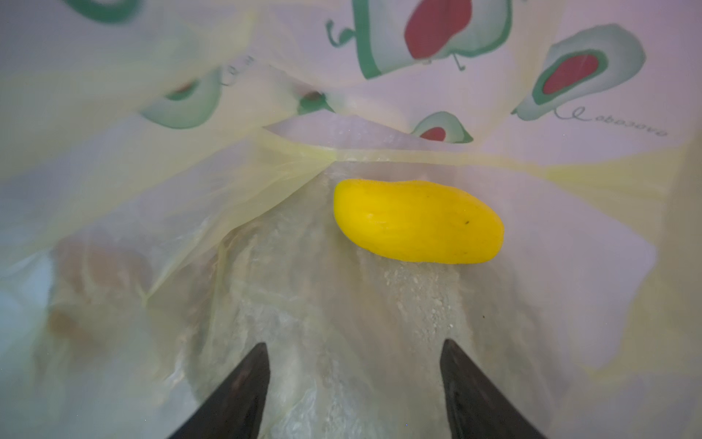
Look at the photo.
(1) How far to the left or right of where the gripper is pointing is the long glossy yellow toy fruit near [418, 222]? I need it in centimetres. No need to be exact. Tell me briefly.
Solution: Close to 5 cm right.
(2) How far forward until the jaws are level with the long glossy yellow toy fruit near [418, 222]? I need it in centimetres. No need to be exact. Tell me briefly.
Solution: The long glossy yellow toy fruit near [418, 222] is 9 cm ahead.
